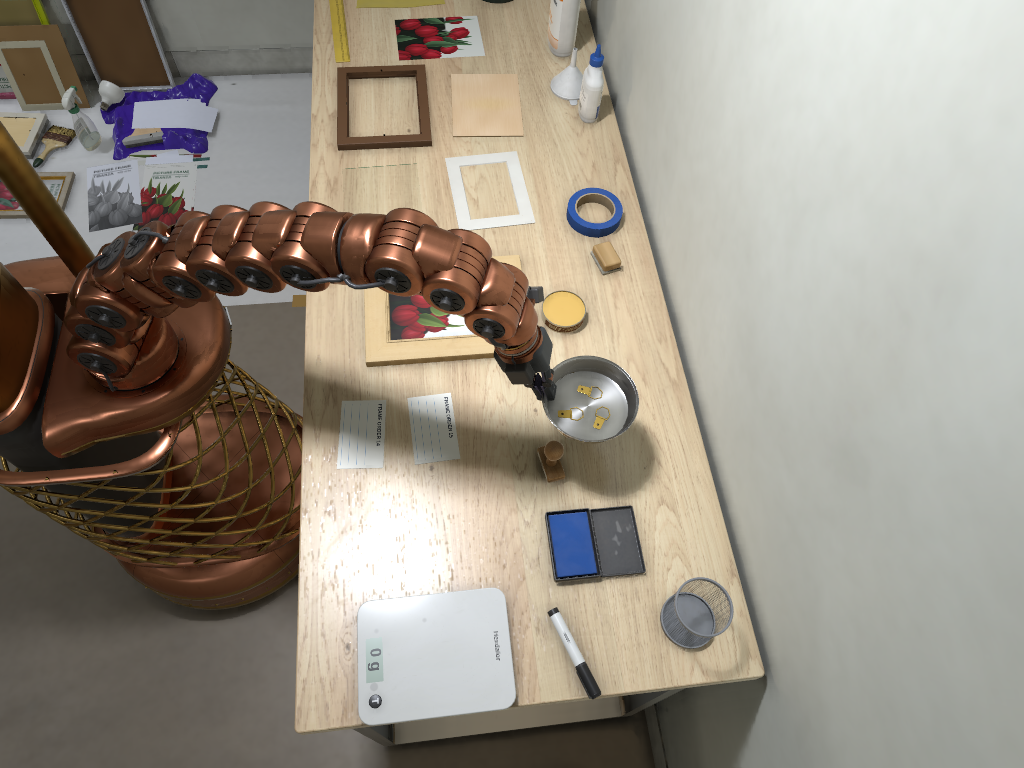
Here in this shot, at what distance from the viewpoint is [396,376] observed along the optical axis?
1286 millimetres

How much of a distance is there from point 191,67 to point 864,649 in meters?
3.050

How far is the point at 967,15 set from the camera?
1.938 feet

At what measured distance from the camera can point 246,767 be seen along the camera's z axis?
1.719 m

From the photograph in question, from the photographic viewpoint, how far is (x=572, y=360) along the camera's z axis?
114.6 centimetres

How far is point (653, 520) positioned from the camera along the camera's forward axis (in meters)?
1.176

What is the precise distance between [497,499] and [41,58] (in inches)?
102.90

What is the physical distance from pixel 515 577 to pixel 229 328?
761mm

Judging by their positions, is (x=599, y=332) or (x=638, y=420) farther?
(x=599, y=332)

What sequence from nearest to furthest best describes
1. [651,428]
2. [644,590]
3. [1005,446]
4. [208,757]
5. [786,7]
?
[1005,446] < [786,7] < [644,590] < [651,428] < [208,757]

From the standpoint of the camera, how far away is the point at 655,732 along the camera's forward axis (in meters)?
1.732

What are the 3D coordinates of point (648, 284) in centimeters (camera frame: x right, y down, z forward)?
(26.6, -19.4, 141.3)

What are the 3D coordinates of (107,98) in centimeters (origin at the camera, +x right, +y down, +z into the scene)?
(-152.9, -108.0, 274.5)

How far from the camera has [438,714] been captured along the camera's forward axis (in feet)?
3.293

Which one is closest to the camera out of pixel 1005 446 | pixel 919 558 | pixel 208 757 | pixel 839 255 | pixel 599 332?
pixel 1005 446

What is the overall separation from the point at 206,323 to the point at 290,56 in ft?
6.303

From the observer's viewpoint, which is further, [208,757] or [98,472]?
[208,757]

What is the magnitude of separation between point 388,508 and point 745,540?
1.845 ft

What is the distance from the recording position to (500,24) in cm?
179.0

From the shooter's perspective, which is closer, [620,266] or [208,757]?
[620,266]

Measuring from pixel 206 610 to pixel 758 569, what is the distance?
57.09 inches

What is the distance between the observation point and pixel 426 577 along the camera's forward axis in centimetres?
111.4

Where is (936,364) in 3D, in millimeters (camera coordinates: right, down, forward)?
(386, -18, 660)
